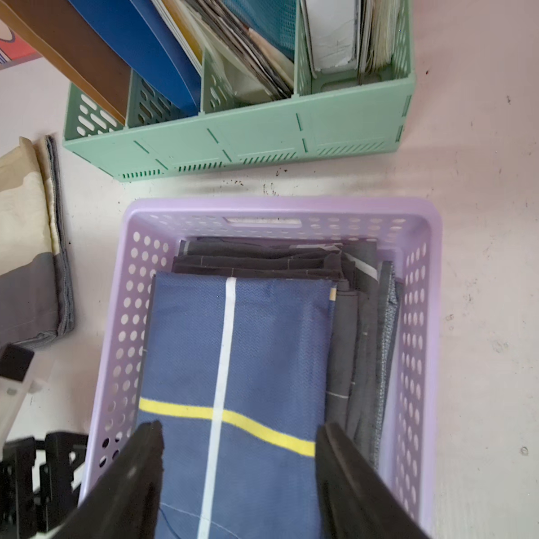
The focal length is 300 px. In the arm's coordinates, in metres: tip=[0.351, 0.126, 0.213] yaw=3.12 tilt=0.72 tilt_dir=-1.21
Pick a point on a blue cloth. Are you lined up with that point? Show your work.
Blue cloth: pixel (264, 502)
Going straight down, the gripper lands at: (303, 384)
Gap right in the picture ≈ -0.030 m
Gap up in the picture ≈ -0.075 m
Picture right, in the arm's axes = (cos(yaw), sin(yaw)) = (cos(3.12), sin(3.12)) = (-1.000, 0.022)
Picture up, in the arm's axes = (-sin(yaw), cos(yaw)) = (-0.022, -1.000)
Move = gap right * picture right + gap up * picture up = -0.030 * (-1.000, 0.022) + (-0.075) * (-0.022, -1.000) = (0.032, 0.074) m
Target = tip + move = (0.351, 0.126) + (0.032, 0.074) = (0.383, 0.200) m
Length of the move = sqrt(0.032^2 + 0.074^2) = 0.081 m
Lined up (within 0.02 m)? 0.081 >= 0.02, so no
